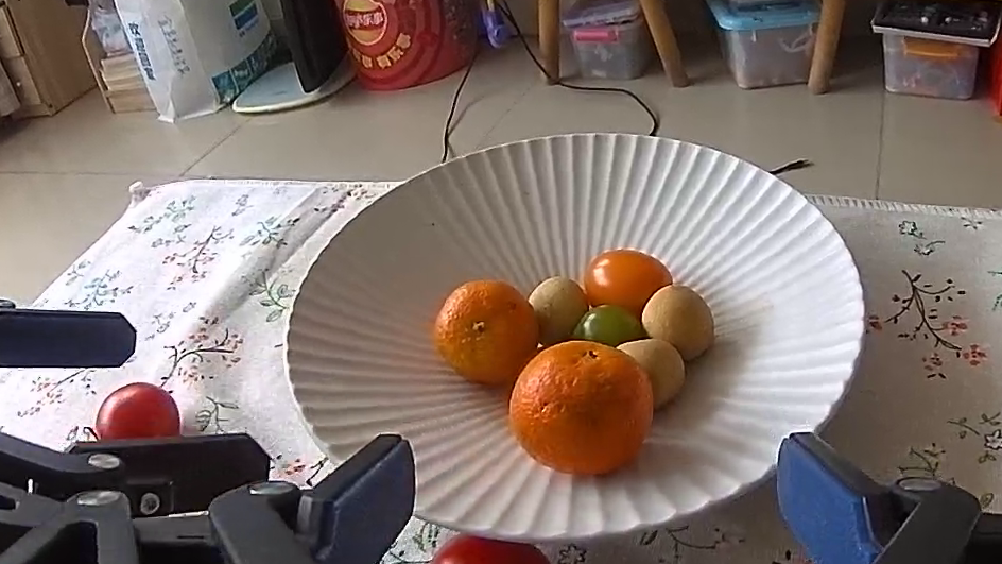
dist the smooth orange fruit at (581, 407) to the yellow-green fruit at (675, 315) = 6.8 cm
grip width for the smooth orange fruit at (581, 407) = 4.1 cm
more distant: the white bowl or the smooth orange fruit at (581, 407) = the white bowl
